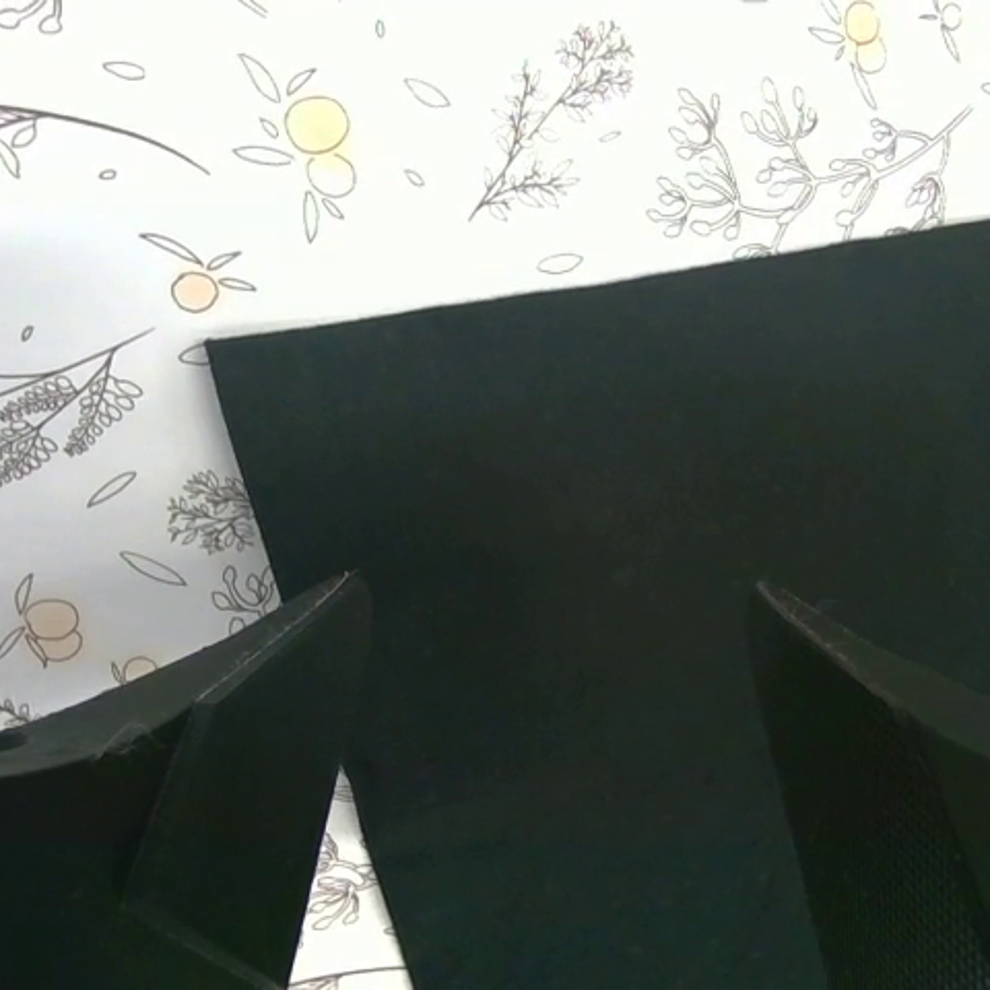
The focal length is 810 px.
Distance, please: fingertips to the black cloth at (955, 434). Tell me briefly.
Close to 15.1cm.
